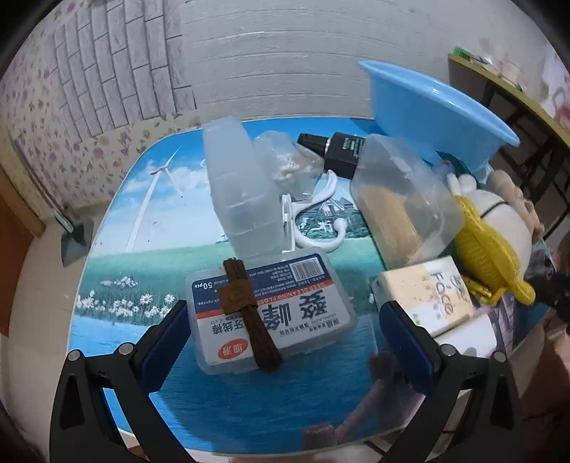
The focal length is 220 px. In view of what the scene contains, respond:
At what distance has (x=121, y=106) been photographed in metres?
0.516

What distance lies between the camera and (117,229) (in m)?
0.167

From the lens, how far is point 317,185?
0.189 metres

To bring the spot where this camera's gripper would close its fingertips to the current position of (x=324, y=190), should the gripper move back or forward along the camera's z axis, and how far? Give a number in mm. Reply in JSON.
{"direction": "forward", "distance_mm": 49}

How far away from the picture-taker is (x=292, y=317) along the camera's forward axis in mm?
93

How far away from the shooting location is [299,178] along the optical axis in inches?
5.60

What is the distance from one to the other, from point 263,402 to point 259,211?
0.329ft

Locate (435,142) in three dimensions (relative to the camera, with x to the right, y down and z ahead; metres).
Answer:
(0.166, -0.107, 0.185)

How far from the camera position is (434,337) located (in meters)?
0.089

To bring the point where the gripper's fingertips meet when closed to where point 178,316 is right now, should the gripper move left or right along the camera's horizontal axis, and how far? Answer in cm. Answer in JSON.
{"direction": "left", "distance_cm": 4.9}

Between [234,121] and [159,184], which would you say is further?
[159,184]

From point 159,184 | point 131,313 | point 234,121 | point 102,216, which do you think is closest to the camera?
point 131,313

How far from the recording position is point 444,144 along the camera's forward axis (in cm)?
17.9

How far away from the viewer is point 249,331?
0.283 feet

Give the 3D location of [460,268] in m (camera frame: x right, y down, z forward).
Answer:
(0.138, 0.024, 0.131)

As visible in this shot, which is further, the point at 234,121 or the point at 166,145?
the point at 166,145

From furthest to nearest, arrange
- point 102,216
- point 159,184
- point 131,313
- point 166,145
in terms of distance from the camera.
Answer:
point 102,216, point 166,145, point 159,184, point 131,313

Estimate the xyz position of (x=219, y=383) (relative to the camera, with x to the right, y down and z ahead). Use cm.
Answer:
(-3.7, 8.1, 9.8)

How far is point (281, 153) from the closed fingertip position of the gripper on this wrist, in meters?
0.093

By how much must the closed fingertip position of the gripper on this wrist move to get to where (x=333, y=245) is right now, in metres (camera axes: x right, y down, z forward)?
(0.032, -0.030, 0.014)

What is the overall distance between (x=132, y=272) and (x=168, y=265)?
0.035 meters

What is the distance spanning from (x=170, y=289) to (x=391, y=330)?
13.6cm

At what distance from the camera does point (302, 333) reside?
8.9cm

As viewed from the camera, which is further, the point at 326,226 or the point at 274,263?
the point at 326,226

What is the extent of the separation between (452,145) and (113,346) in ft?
1.183

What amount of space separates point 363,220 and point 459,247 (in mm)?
79

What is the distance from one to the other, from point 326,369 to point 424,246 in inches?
3.40
